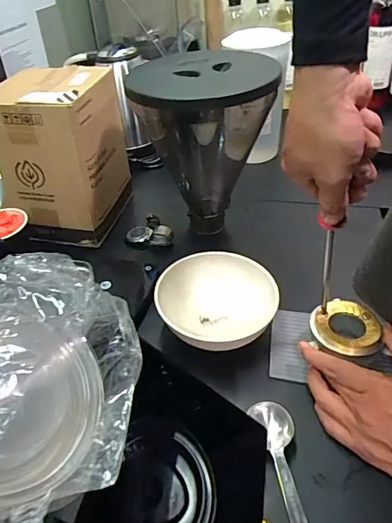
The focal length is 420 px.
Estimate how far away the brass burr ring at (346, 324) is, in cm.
44.9
